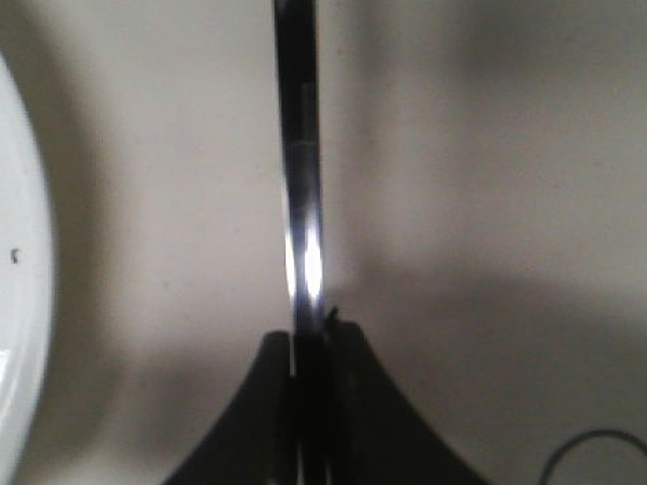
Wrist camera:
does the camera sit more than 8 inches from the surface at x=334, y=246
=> No.
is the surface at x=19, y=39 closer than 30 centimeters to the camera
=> Yes.
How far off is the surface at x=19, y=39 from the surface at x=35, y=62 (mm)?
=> 6 millimeters.
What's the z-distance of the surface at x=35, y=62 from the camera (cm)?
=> 14.3 centimeters.
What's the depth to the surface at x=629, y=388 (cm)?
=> 14.0 centimeters.
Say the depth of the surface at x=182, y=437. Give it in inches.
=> 5.6 inches.
